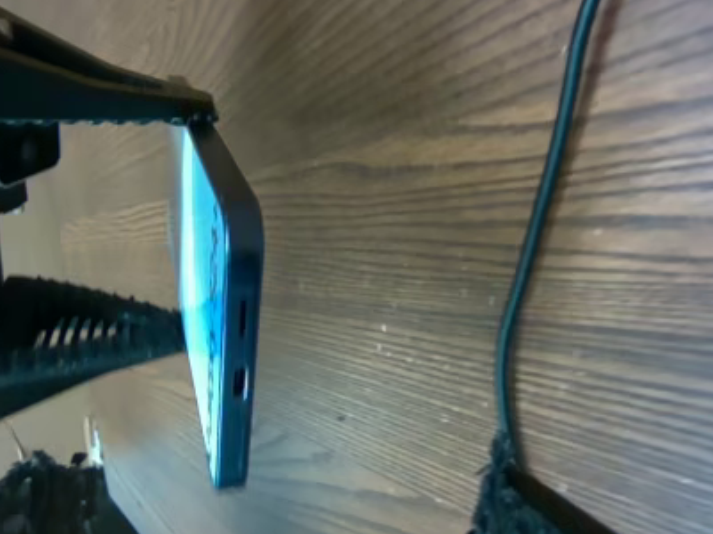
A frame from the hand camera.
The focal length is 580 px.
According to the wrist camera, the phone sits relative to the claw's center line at three centimetres up.
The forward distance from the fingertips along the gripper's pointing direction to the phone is four centimetres.
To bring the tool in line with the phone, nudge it left.
